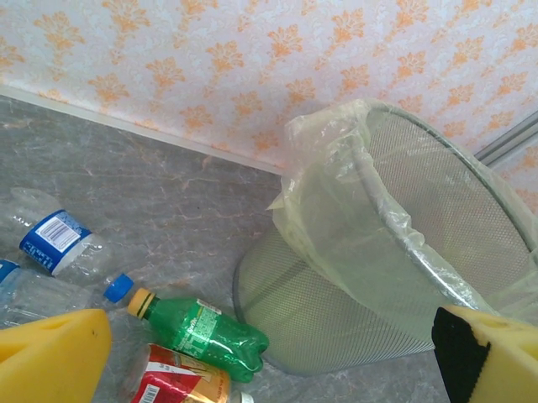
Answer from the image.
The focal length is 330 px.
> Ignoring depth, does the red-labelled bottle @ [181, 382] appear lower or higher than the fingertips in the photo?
lower
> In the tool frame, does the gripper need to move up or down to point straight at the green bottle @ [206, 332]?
down
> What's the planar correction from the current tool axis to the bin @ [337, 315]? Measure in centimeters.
6.7 centimeters right, 16.7 centimeters down
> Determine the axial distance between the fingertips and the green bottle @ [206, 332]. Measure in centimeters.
18.6 centimeters
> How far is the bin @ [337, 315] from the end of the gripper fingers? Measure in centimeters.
24.9 centimeters
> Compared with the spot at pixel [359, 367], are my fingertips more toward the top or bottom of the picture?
top
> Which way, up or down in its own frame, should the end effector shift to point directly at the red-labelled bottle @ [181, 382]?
down
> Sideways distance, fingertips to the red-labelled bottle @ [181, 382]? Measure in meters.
0.082 meters left
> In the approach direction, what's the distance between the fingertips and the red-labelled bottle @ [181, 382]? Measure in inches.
5.3 inches
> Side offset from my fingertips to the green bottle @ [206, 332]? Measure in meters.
0.067 meters left
